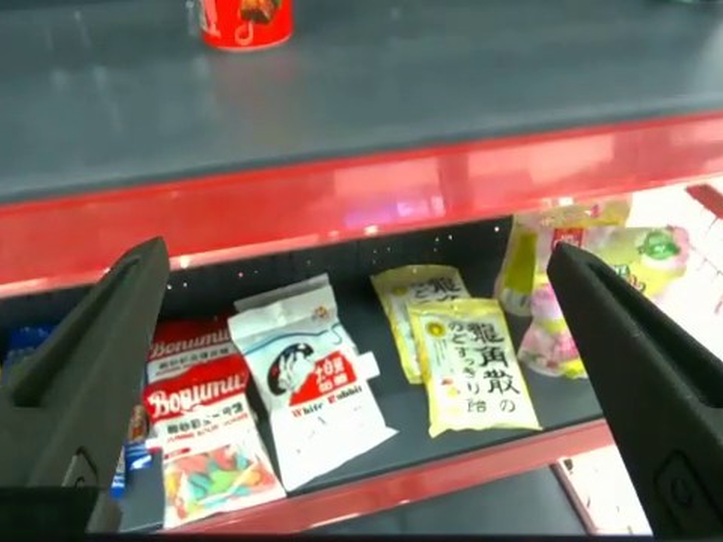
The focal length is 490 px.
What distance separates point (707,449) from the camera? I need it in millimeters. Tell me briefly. The camera is 79 millimeters from point (707,449).
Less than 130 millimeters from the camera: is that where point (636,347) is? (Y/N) Y
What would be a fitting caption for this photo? A gripper reaches toward bags of candy on a red-edged store shelf.
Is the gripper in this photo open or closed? The gripper is open, with its two jaws spread wide apart.
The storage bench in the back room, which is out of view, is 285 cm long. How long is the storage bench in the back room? The storage bench is 285 cm long.
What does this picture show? It shows two dark gripper jaws in front of a dark shelf with red edges, holding colourful packets of sweets such as a White Rabbit bag and yellow packets with Japanese writing, with part of a red can on the shelf above.
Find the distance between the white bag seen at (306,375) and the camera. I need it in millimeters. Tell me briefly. The white bag seen at (306,375) sits about 585 millimeters away.
